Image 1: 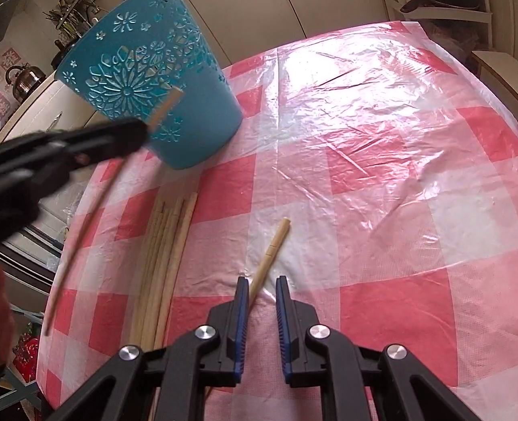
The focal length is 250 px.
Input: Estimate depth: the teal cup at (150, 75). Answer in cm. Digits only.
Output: 14.8
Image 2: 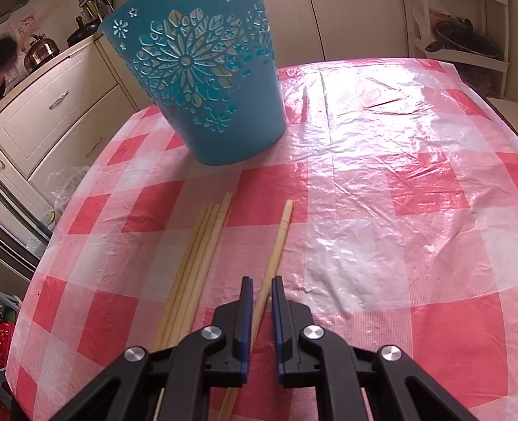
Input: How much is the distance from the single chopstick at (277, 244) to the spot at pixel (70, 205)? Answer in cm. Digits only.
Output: 29.3
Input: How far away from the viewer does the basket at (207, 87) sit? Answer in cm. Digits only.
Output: 15.3
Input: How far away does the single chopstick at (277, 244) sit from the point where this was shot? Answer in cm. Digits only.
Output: 14.6
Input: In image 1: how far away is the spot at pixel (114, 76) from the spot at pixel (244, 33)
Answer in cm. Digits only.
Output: 100.0
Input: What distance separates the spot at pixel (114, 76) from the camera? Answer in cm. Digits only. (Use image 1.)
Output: 13.6
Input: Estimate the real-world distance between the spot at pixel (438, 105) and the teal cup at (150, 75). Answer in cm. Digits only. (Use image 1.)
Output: 21.5
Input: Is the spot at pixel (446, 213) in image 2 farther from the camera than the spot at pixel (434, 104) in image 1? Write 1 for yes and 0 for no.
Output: 0
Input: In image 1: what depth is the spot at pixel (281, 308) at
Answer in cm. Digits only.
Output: 9.2
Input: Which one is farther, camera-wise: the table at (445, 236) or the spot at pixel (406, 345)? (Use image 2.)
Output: table at (445, 236)
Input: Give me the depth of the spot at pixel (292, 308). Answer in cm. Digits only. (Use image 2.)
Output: 9.4
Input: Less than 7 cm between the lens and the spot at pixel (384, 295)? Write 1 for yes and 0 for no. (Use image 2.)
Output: 0
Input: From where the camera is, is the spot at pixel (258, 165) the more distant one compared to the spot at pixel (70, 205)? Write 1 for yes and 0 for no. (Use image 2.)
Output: 0
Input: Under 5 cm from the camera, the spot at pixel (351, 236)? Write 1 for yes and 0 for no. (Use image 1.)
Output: 0
